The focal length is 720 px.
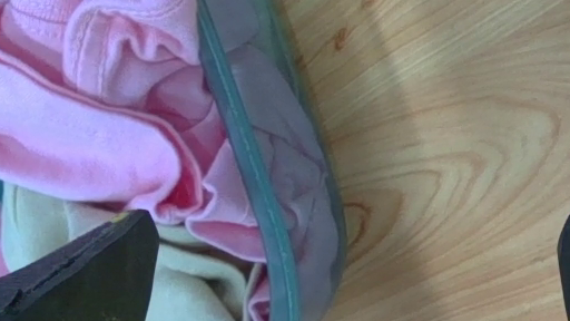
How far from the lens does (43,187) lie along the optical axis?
0.237 metres

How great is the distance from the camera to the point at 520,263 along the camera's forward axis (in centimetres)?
24.7

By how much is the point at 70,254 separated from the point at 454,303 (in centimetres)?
18.1

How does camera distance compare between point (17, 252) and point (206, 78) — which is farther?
point (17, 252)

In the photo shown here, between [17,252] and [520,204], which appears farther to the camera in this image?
[17,252]

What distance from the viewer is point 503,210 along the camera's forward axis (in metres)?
0.247

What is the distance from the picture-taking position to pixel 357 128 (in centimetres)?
28.2

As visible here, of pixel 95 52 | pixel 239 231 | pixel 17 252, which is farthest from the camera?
pixel 17 252

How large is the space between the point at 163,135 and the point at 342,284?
0.116 meters

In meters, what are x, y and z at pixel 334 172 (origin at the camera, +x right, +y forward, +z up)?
(0.021, 0.292, -0.005)

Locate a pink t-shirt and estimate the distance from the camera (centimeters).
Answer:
(57, 55), 20.8 centimeters

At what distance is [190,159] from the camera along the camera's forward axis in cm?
22.6

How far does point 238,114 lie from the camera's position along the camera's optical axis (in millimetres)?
210

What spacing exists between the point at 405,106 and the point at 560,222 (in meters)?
0.070

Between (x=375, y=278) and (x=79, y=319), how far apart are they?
0.189 metres

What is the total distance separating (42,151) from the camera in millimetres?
236

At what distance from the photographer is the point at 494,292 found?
25.5cm

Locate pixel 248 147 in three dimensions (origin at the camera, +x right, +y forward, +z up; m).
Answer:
(-0.010, 0.209, 0.004)
